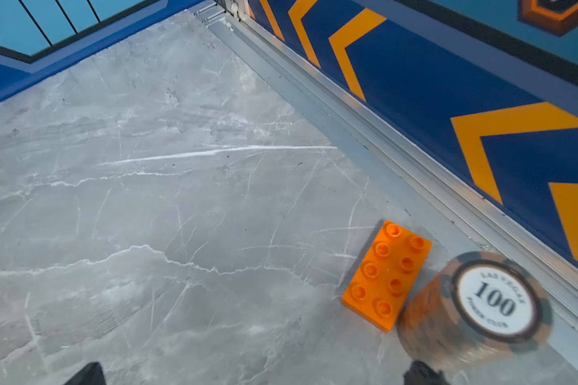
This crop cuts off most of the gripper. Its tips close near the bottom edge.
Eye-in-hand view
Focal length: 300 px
- Please report the distance between the lens and the orange brick. In meters, please. Reply in plain English.
- Approximately 0.198 m.
- Is the orange brick on the gripper's right or left side? Reply in plain English.
- Right, that's it.
